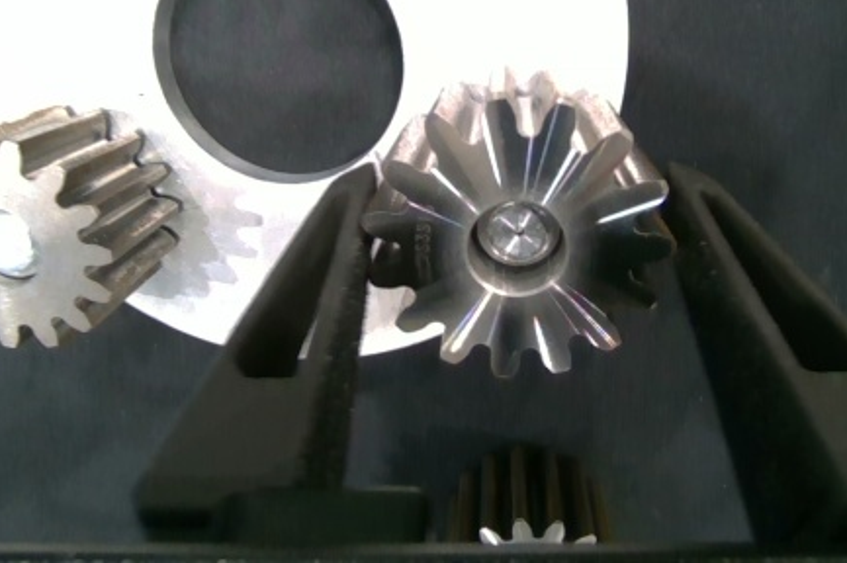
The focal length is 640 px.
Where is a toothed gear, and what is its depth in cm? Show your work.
Location: (36, 174)
Edge pixels: (6, 123), (60, 341)
Apparent span = √((60 − 6)² + (341 − 123)²) = 225 px
True span ≈ 4.1 cm
Depth = focal length × true span ÷ apparent span = 640 × 4.1 ÷ 225 = 11.7 cm
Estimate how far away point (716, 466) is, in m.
0.164
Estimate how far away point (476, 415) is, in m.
0.162
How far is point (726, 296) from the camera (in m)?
0.090
